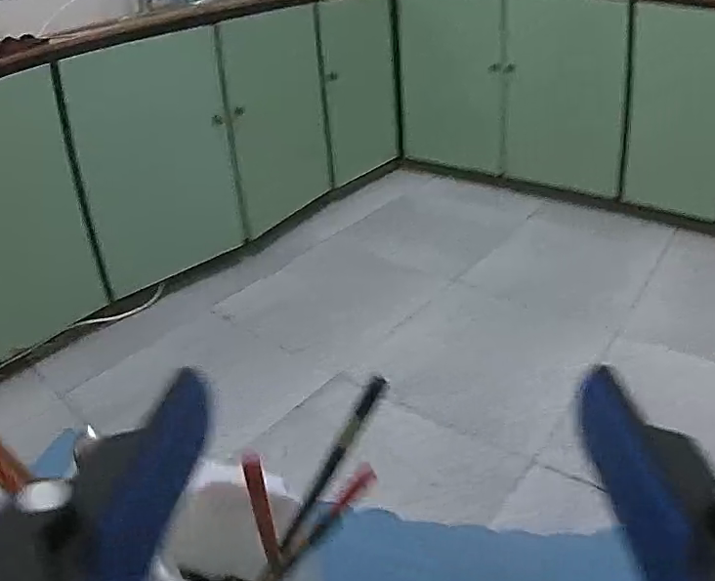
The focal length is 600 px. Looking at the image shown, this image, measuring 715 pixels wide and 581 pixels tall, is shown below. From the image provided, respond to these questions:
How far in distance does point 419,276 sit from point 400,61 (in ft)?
3.346

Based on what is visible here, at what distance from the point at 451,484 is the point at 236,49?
133.3cm

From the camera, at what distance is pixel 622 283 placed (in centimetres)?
159.5

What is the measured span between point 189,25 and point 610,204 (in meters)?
1.516

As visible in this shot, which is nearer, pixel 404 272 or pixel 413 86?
pixel 404 272

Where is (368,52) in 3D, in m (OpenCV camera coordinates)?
(0.036, -0.897, 2.139)

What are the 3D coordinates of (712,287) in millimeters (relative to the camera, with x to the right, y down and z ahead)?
(1021, 13, 1516)

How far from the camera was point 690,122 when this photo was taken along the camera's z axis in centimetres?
163.5

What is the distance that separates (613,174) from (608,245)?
29.6cm

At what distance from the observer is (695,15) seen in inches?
57.19

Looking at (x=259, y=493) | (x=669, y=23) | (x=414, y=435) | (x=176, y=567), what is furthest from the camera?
(x=669, y=23)

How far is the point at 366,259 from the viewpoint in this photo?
1861 millimetres

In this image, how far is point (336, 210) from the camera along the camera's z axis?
86.41 inches

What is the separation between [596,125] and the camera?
1.869m

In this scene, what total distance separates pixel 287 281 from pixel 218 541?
4.871ft

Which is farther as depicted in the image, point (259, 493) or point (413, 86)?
point (413, 86)

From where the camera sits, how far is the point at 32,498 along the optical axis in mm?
83

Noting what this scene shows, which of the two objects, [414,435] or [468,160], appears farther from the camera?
[468,160]

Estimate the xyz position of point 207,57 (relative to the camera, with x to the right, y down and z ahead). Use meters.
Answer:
(-0.437, -0.655, 1.580)

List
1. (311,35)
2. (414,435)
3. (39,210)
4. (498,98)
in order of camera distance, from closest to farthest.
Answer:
(414,435), (39,210), (311,35), (498,98)

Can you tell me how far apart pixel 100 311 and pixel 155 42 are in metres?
0.770

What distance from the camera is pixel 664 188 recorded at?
5.912 feet

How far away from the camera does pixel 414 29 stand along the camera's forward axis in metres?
2.155
